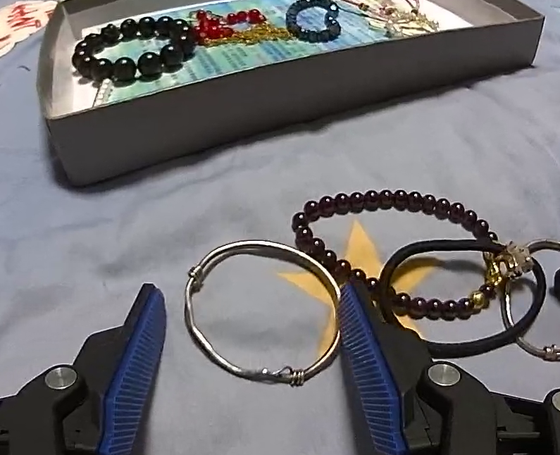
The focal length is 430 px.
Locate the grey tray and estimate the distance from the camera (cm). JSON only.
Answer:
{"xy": [296, 116], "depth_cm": 19.2}

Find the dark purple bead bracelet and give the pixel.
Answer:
(371, 201)

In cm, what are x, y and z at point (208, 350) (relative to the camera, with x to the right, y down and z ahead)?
(-2.0, 3.5, 11.7)

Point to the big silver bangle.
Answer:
(260, 320)

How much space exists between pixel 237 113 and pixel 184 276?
0.078 m

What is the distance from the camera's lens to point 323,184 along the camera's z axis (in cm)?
16.5

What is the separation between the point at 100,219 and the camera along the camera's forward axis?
15.3 centimetres

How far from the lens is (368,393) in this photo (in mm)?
92

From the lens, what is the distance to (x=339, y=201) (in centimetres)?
15.7

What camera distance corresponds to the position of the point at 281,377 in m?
0.116

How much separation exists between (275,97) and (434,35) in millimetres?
88

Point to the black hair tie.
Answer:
(458, 292)

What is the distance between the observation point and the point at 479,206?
157mm

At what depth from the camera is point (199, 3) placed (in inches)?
12.18

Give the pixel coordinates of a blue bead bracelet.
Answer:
[313,21]

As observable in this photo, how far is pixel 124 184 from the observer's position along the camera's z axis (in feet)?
0.557

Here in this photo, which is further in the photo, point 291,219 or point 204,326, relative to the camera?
point 291,219

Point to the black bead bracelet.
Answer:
[134, 53]

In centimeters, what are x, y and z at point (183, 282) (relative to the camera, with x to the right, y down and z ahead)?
(-3.0, 1.7, 13.4)

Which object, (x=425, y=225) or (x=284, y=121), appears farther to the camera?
(x=284, y=121)

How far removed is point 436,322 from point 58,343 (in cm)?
11.5

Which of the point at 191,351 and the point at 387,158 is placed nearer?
the point at 191,351
